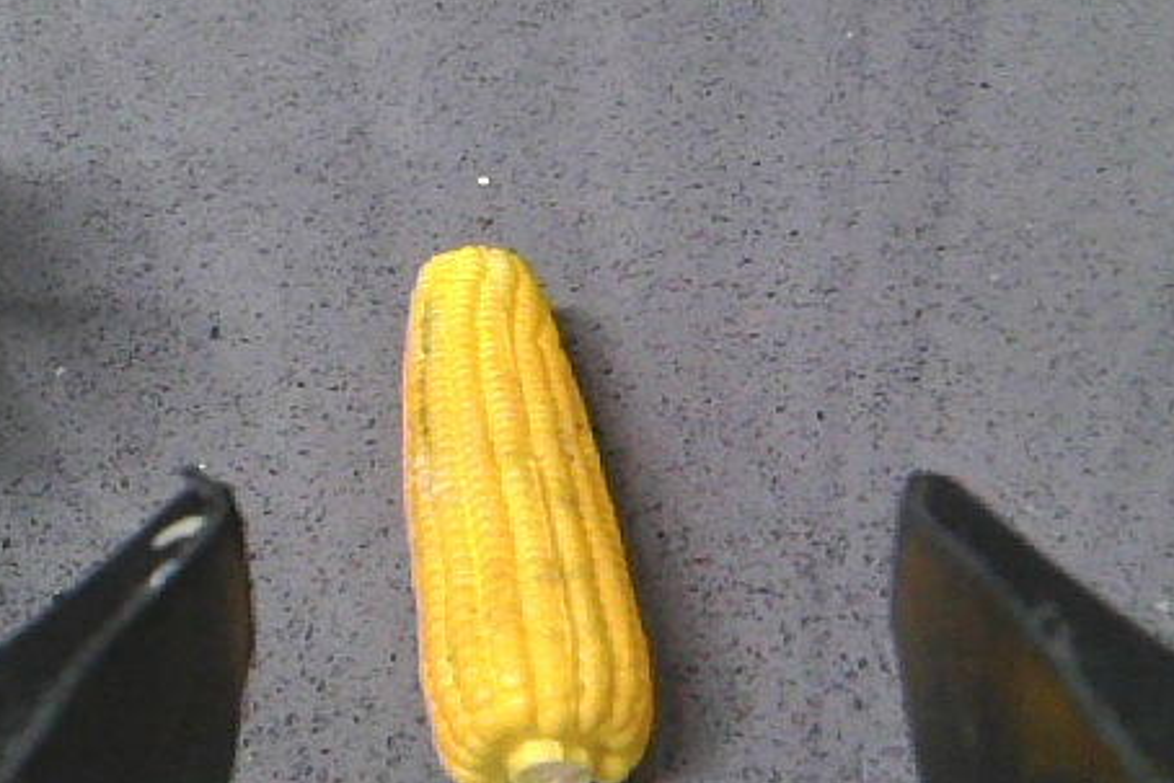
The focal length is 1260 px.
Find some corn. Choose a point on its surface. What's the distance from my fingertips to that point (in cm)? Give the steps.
Where the fingertips would meet: pixel (576, 564), depth ≈ 11.7 cm
Corn: pixel (533, 636), depth ≈ 26.5 cm
Forward = object depth - fingertip depth = 26.5 - 11.7 = 14.8 cm
Right of the fingertips ≈ -0.8 cm
Down from the fingertips ≈ 5.5 cm
Distance = sqrt(forward^2 + right^2 + down^2) = sqrt(14.8^2 + (-0.8)^2 + 5.5^2) = 15.8 cm
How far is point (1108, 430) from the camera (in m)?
0.354
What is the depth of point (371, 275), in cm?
42.4
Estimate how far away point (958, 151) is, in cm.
45.3
